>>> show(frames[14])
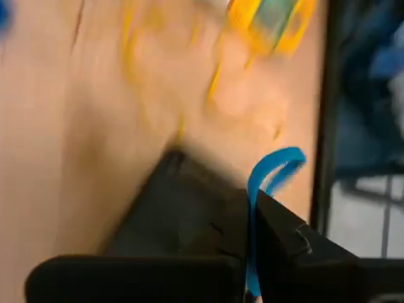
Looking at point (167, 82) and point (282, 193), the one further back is point (282, 193).
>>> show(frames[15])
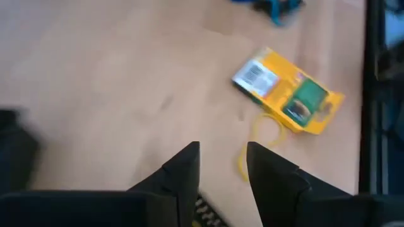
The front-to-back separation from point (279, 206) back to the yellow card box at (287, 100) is 173 mm.
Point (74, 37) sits 265 mm from the camera.
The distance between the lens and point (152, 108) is 239 mm.
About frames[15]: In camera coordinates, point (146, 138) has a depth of 225 mm.
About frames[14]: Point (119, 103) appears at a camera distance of 194 mm.
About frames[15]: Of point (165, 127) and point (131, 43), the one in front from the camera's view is point (165, 127).
